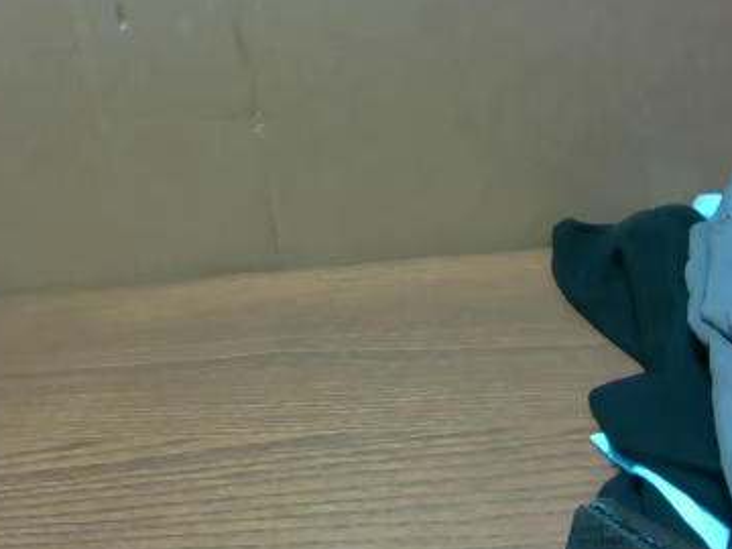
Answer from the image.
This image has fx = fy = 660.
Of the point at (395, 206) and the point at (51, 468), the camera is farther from the point at (395, 206).
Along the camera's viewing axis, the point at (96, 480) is 38.0 centimetres out.
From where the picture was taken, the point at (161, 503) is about 36.1 centimetres away.
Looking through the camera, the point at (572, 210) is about 64.6 centimetres away.
